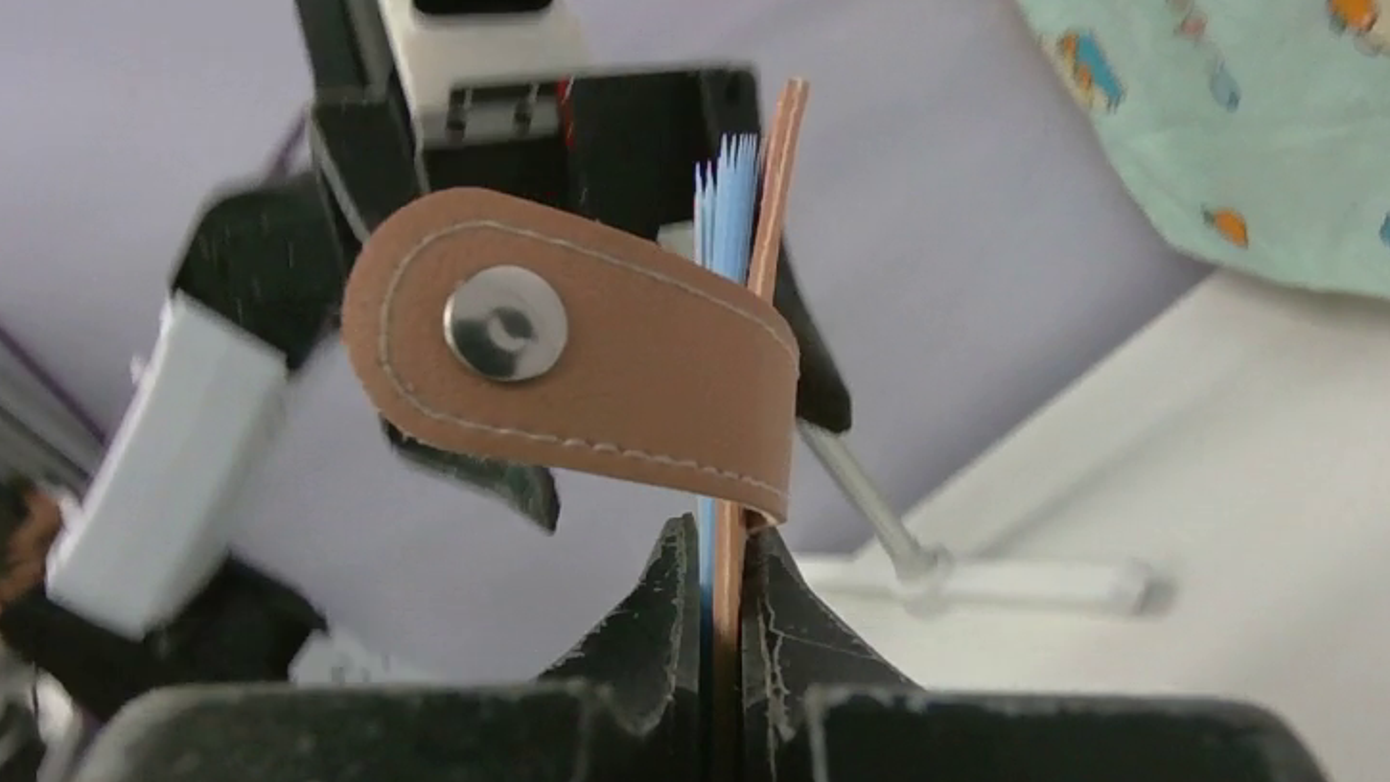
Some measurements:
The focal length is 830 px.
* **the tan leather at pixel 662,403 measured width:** 25 millimetres
